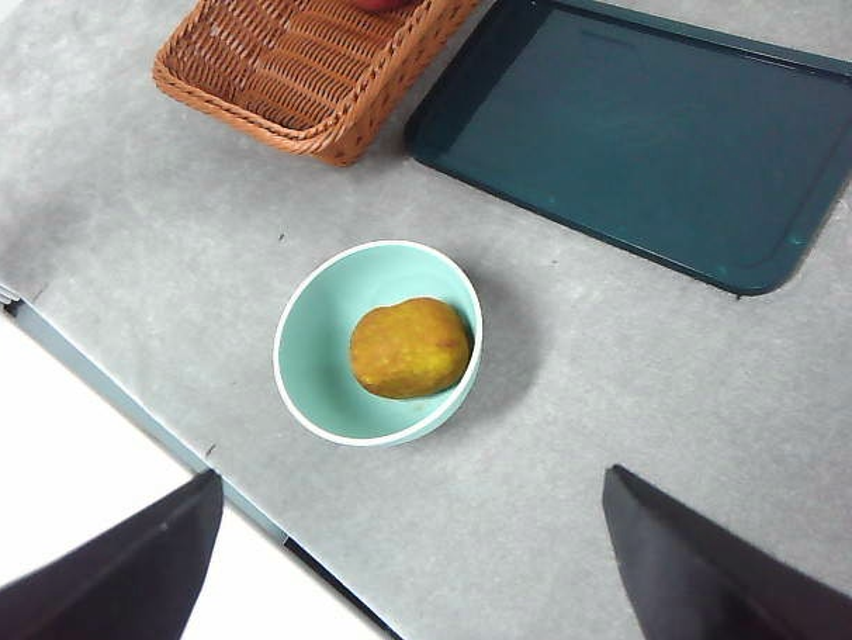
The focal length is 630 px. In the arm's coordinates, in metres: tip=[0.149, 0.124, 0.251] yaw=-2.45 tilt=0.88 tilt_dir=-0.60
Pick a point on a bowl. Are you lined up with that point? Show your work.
Bowl: at (317, 345)
Spot straight below the gripper: (561, 592)
Error right in the image: about -0.127 m
Error up in the image: about 0.137 m
Image right, in the arm's axes = (cos(yaw), sin(yaw)) = (cos(-2.45), sin(-2.45)) = (-0.770, -0.638)
Image up, in the arm's axes = (-sin(yaw), cos(yaw)) = (0.638, -0.770)
Move = error right * image right + error up * image up = -0.127 * (-0.770, -0.638) + 0.137 * (0.638, -0.770) = (0.185, -0.024) m
Target = tip + move = (0.149, 0.124) + (0.185, -0.024) = (0.334, 0.100) m
Length of the move = sqrt(0.185^2 + (-0.024)^2) = 0.187 m
Lined up (within 0.02 m)? 0.187 >= 0.02, so no
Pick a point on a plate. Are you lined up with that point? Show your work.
Plate: at (626, 134)
Spot straight below the gripper: (561, 592)
Error right in the image: about 0.069 m
Error up in the image: about 0.270 m
Image right, in the arm's axes = (cos(yaw), sin(yaw)) = (cos(-2.45), sin(-2.45)) = (-0.770, -0.638)
Image up, in the arm's axes = (-sin(yaw), cos(yaw)) = (0.638, -0.770)
Move = error right * image right + error up * image up = 0.069 * (-0.770, -0.638) + 0.270 * (0.638, -0.770) = (0.119, -0.252) m
Target = tip + move = (0.149, 0.124) + (0.119, -0.252) = (0.268, -0.128) m
Length of the move = sqrt(0.119^2 + (-0.252)^2) = 0.279 m
Lined up (within 0.02 m)? 0.279 >= 0.02, so no
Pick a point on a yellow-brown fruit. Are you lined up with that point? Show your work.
Yellow-brown fruit: at (411, 348)
Spot straight below the gripper: (561, 592)
Error right in the image: about -0.062 m
Error up in the image: about 0.121 m
Image right, in the arm's axes = (cos(yaw), sin(yaw)) = (cos(-2.45), sin(-2.45)) = (-0.770, -0.638)
Image up, in the arm's axes = (-sin(yaw), cos(yaw)) = (0.638, -0.770)
Move = error right * image right + error up * image up = -0.062 * (-0.770, -0.638) + 0.121 * (0.638, -0.770) = (0.125, -0.054) m
Target = tip + move = (0.149, 0.124) + (0.125, -0.054) = (0.274, 0.070) m
Length of the move = sqrt(0.125^2 + (-0.054)^2) = 0.136 m
Lined up (within 0.02 m)? 0.136 >= 0.02, so no
